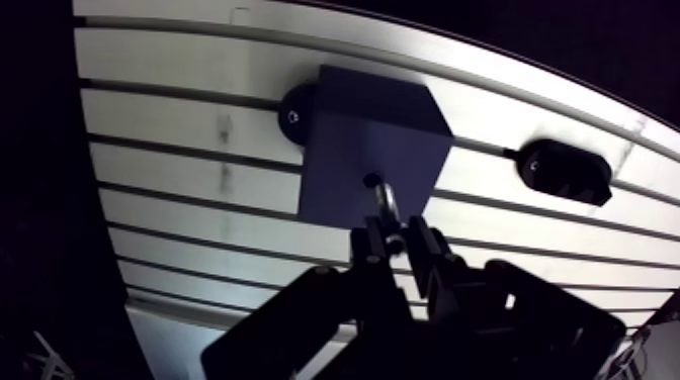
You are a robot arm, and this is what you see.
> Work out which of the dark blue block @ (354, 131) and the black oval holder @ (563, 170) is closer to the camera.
That's the dark blue block.
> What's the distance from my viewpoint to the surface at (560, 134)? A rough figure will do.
About 27 centimetres.
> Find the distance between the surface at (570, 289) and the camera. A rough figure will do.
The surface at (570, 289) sits about 40 centimetres away.
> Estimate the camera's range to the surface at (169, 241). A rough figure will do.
About 35 centimetres from the camera.
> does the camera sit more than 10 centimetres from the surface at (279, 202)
yep
